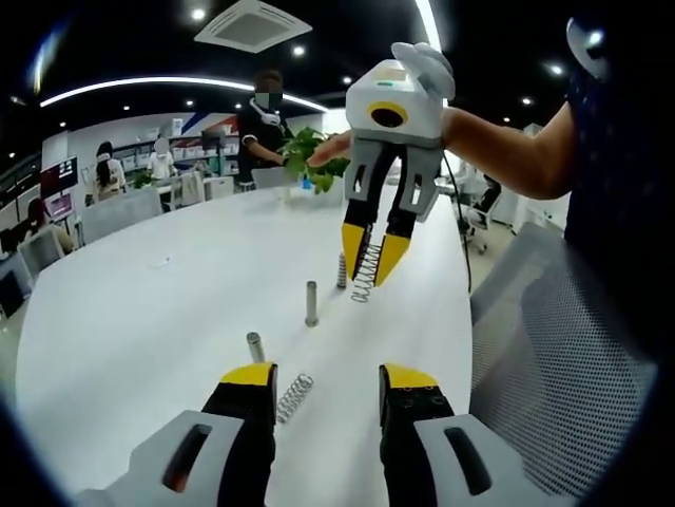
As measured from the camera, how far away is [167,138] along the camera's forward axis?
3118mm

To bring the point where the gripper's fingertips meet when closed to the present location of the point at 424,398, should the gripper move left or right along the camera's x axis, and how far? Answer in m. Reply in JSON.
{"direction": "right", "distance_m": 0.031}

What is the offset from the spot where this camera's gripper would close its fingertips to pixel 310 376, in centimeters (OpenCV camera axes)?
(-2.6, 5.4, 8.3)

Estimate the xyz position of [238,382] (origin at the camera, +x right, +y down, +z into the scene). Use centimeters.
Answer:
(-4.0, 5.1, 7.9)

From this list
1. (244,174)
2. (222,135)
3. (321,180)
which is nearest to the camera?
(321,180)

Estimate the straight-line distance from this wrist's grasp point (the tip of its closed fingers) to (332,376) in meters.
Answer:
0.100

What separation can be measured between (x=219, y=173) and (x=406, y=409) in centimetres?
437.9

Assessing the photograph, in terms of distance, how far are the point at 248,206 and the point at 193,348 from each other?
0.783m

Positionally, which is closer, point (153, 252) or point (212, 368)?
point (212, 368)

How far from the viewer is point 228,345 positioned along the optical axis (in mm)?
223

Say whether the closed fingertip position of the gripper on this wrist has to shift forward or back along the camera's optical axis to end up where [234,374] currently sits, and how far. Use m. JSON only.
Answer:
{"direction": "back", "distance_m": 0.030}

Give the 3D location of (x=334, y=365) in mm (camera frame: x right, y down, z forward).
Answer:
(1, 107, 212)

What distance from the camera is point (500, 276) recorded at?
28.2cm

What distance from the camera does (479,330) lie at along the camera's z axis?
0.289 m

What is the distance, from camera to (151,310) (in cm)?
25.4

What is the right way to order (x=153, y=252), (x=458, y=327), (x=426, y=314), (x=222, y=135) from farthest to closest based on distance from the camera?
(x=222, y=135), (x=153, y=252), (x=426, y=314), (x=458, y=327)

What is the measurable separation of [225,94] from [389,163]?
5416 mm

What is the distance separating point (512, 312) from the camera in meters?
0.229

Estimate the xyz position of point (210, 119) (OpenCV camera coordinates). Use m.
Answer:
(-2.717, -3.129, 3.645)

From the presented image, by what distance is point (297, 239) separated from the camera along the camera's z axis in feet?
1.767

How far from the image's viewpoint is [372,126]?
0.495 ft

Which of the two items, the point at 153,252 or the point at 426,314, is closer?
the point at 426,314

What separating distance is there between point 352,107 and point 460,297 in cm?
32.7

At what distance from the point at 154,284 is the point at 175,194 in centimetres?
261.7

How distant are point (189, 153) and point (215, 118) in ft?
3.274

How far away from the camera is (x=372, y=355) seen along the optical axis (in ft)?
0.741

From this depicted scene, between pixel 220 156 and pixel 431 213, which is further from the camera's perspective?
pixel 220 156
